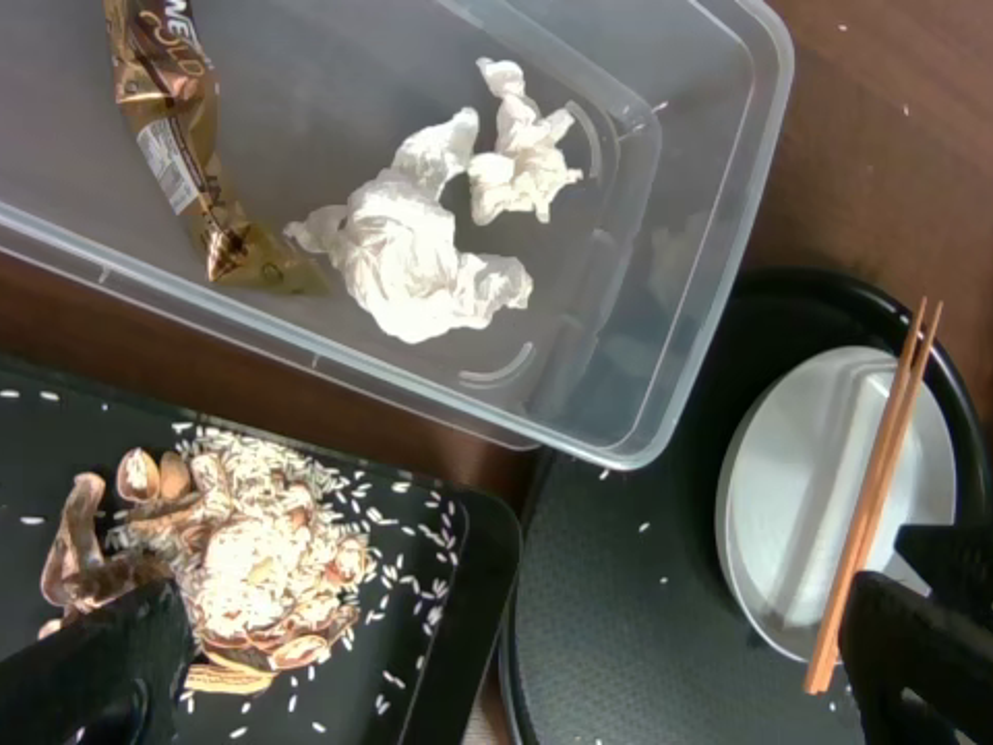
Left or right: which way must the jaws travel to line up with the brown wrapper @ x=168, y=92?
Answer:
left
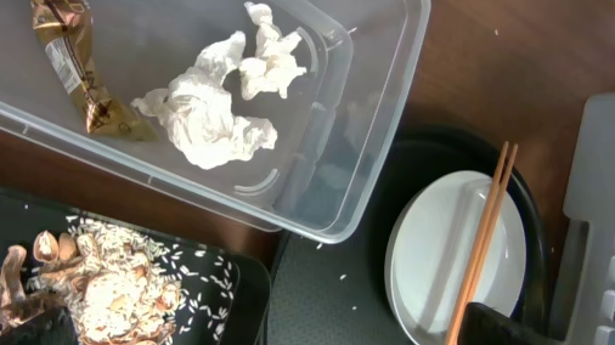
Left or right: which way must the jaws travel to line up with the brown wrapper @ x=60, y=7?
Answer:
left
